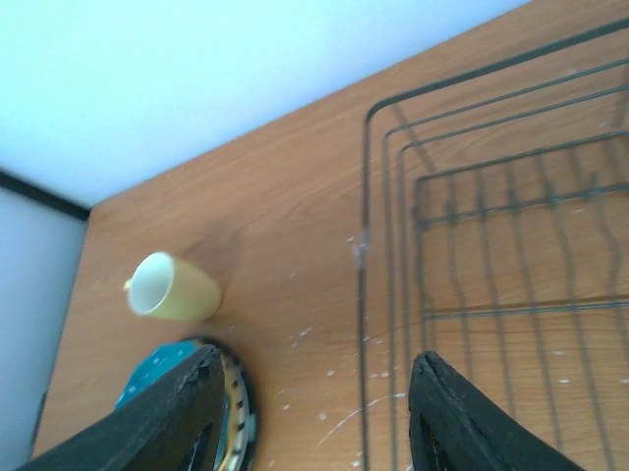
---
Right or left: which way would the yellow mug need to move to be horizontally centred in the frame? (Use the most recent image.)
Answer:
Right.
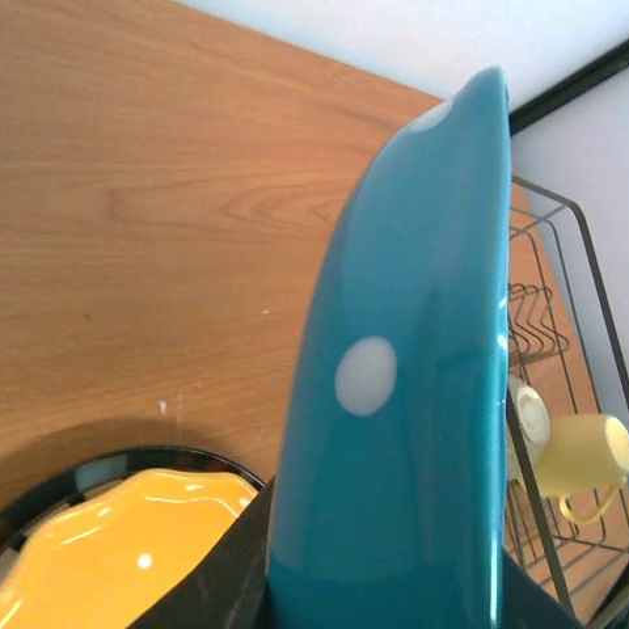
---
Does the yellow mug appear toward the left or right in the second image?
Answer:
Right.
